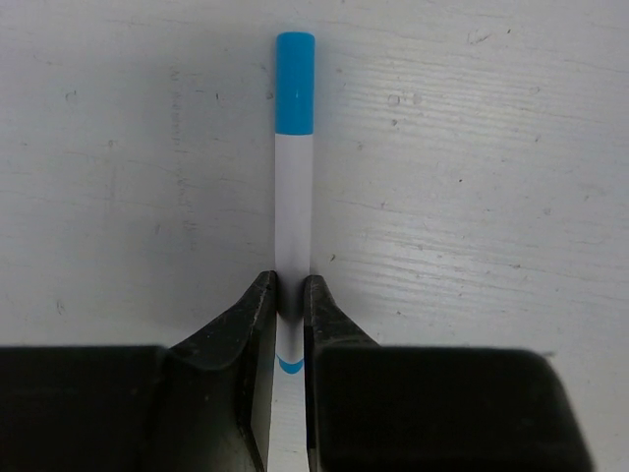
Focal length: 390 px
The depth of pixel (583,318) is 6 inches.
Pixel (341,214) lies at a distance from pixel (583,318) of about 4 inches.
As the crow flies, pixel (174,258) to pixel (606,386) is 7 inches.
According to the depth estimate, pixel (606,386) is 6 inches from the camera.
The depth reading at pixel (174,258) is 6 inches.
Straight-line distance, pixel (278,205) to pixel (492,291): 4 inches.
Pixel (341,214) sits 6 inches from the camera.
